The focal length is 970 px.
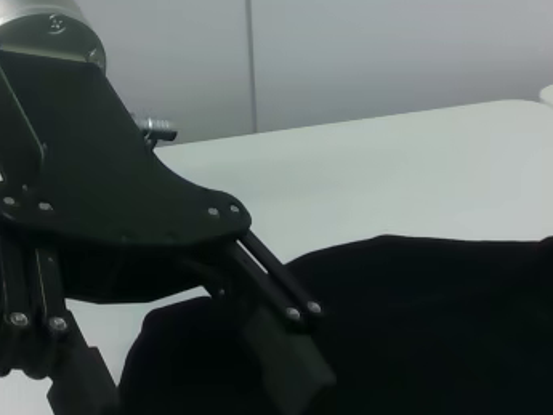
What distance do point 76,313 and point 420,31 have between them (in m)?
0.420

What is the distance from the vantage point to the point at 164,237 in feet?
0.903

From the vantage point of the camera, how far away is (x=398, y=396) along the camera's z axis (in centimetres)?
45.5

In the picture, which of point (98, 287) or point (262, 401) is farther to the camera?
point (262, 401)

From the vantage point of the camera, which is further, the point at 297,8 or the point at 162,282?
the point at 297,8

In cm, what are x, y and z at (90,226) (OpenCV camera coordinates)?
(-5.1, 0.5, 26.6)

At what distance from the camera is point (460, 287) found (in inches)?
20.96

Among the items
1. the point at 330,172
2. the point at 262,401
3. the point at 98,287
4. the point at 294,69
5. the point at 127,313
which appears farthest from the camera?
the point at 294,69

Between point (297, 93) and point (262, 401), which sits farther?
point (297, 93)

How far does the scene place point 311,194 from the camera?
664mm

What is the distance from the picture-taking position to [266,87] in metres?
0.819

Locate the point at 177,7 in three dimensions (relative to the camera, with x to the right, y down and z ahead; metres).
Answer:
(-0.079, -0.161, 0.771)

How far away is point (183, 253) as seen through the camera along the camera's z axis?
279mm

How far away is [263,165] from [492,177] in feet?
0.522

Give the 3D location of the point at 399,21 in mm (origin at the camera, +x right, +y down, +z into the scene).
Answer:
(102, -155, 814)

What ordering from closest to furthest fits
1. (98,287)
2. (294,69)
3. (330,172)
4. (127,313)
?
1. (98,287)
2. (127,313)
3. (330,172)
4. (294,69)

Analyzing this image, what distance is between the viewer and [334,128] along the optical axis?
768 mm

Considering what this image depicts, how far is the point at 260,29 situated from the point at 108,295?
1.781ft

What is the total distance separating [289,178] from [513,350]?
0.250 m

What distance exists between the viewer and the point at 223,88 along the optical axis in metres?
0.811

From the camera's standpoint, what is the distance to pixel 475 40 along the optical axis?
83.5 centimetres

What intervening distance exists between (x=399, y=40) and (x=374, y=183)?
0.195 meters

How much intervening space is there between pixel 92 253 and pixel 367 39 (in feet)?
1.917
